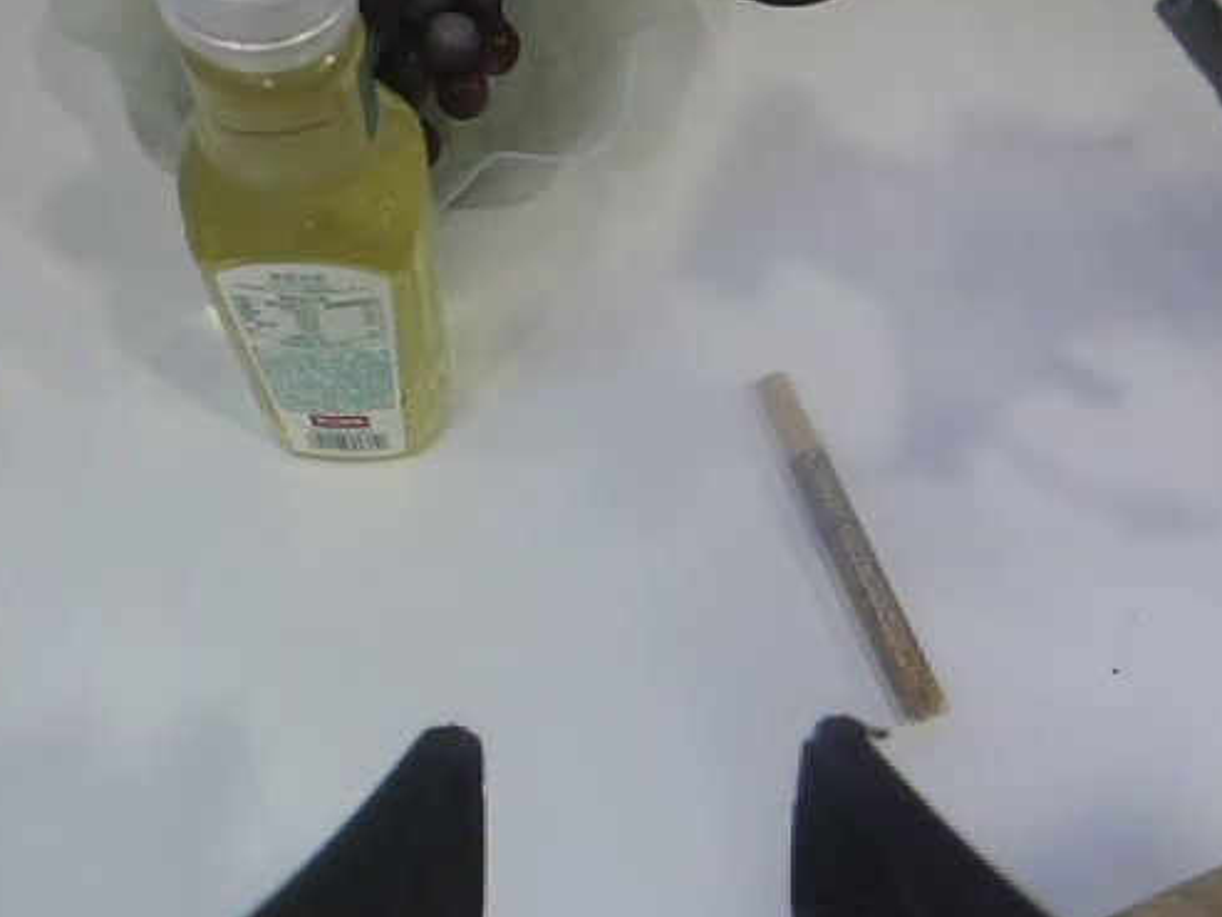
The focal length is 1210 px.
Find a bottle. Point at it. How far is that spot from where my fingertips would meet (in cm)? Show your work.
Where the fingertips would meet: pixel (641, 807), depth ≈ 12.0 cm
Bottle: pixel (306, 162), depth ≈ 28.4 cm
Forward = object depth − fingertip depth = 28.4 − 12.0 = 16.4 cm
Right of the fingertips ≈ -7.5 cm
Down from the fingertips ≈ -10.7 cm
Straight-line distance = √(forward² + right² + down²) = √(16.4² + (-7.5)² + (-10.7)²) = 21.0 cm
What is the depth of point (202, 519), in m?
0.407
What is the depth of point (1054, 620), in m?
0.419
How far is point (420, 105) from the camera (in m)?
0.433
